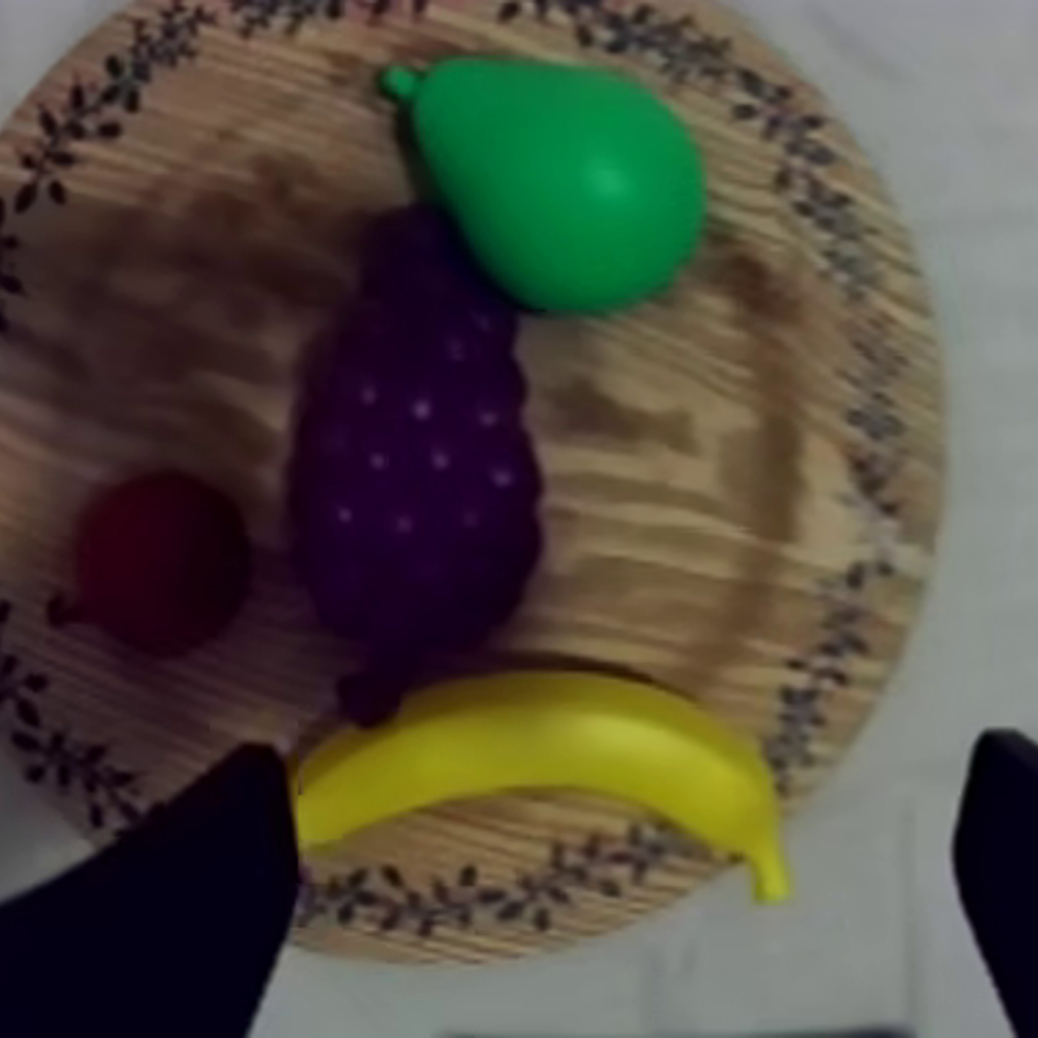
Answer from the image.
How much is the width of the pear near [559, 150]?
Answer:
6.2 centimetres
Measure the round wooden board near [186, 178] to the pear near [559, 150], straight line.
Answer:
11.8 centimetres
